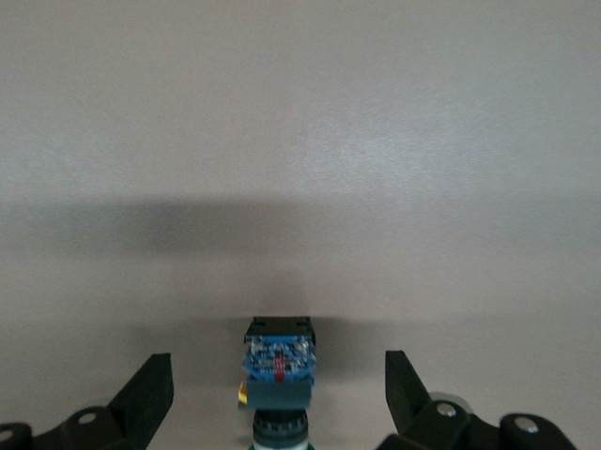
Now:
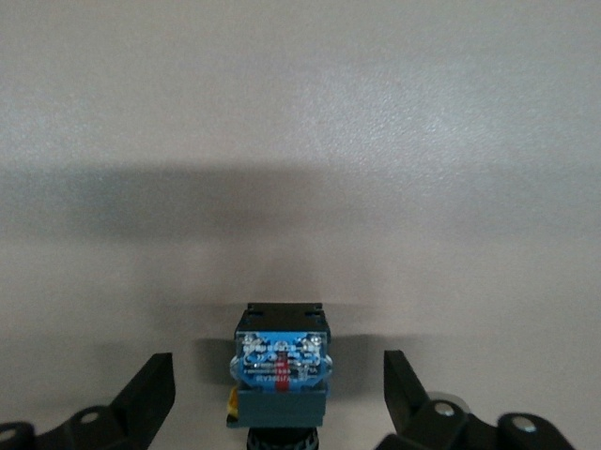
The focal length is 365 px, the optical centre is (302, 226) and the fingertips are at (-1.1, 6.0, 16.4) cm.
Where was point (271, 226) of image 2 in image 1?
[272, 252]
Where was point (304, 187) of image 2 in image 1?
[301, 220]
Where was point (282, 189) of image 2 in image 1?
[282, 222]
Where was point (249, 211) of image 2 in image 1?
[252, 240]
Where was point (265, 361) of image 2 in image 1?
[267, 358]
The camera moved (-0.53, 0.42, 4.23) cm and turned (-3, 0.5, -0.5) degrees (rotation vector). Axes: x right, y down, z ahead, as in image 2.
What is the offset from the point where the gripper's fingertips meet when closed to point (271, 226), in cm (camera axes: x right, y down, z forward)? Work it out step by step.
In image 1: (272, 252)
Lens distortion: small
Corrected for the turn = (272, 252) rotated by (3, -0.5, 0.5) degrees = (269, 233)
Shift in y = 233 - 226 = 7 px, too small to triangulate
Depth by eye ≈ 14.8 cm
Right of the camera = (x - centre x) * depth / focal length = (271 - 302) * 14.8 / 365 = -1.3 cm
Down from the camera = (y - centre y) * depth / focal length = (226 - 226) * 14.8 / 365 = 0.0 cm
Offset = (right, down, depth) - fingertips = (-1.3, 0.0, 14.8) - (-1.1, 6.0, 16.4) = (-0.2, -6.0, -1.6) cm
Is that point where the fingertips would close? no
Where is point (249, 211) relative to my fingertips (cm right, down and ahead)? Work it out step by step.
In image 1: (252, 240)
Lens distortion: small
Corrected for the turn = (252, 240) rotated by (3, -0.5, 0.5) degrees = (249, 220)
Shift in y = 220 - 211 = 9 px, too small to triangulate
Depth by eye ≈ 14.7 cm
Right of the camera = (x - centre x) * depth / focal length = (249 - 302) * 14.7 / 365 = -2.1 cm
Down from the camera = (y - centre y) * depth / focal length = (211 - 226) * 14.7 / 365 = -0.6 cm
Offset = (right, down, depth) - fingertips = (-2.1, -0.6, 14.7) - (-1.1, 6.0, 16.4) = (-1.0, -6.6, -1.7) cm
Is that point where the fingertips would close? no
